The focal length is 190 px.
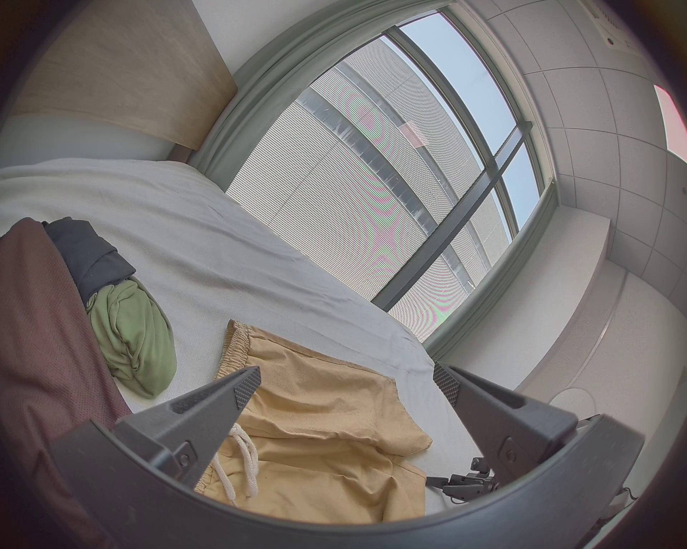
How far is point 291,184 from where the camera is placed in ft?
3.34

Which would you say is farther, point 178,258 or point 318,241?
point 318,241

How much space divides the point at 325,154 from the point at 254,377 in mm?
1205

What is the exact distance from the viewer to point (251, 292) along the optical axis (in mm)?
389

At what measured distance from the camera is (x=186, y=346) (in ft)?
0.62

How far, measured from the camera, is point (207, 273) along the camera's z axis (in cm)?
32.0

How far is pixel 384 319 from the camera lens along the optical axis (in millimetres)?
1160

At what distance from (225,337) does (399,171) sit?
1350mm

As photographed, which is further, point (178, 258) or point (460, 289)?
point (460, 289)

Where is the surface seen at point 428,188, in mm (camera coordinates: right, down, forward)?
(657, -660, 1269)

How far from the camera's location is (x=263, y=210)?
1.03m

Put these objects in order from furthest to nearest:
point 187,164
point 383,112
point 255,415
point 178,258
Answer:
point 383,112, point 187,164, point 178,258, point 255,415

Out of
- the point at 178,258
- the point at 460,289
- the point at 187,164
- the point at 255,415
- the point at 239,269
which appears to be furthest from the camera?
the point at 460,289

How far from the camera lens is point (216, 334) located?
0.24 m

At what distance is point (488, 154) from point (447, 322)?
163.1 cm

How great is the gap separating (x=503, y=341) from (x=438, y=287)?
961 millimetres

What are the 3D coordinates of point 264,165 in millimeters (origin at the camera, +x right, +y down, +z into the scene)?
(-456, -633, 927)

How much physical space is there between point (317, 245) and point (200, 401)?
3.950 feet

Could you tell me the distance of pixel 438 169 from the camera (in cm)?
122.4

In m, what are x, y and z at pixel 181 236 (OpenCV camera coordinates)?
(-0.360, -0.085, 0.328)

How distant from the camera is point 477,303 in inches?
63.12

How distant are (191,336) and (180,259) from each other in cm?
16.9

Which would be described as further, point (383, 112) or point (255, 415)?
point (383, 112)
